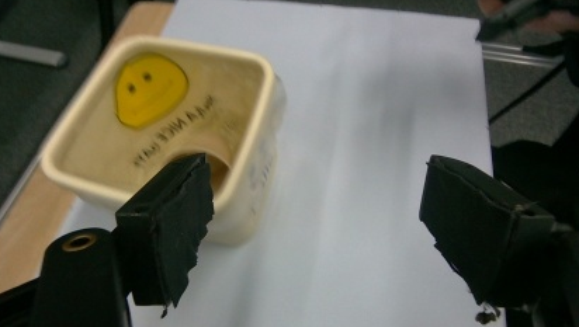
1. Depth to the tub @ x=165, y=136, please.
0.354 m
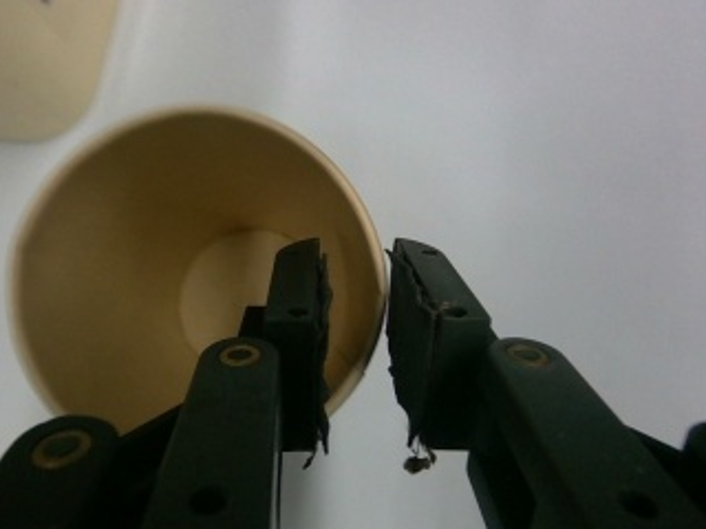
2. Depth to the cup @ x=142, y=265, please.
0.133 m
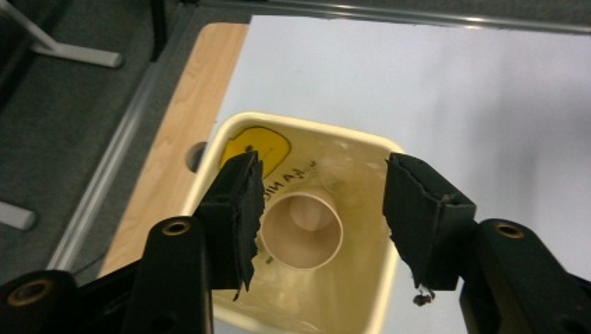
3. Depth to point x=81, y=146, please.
1.258 m
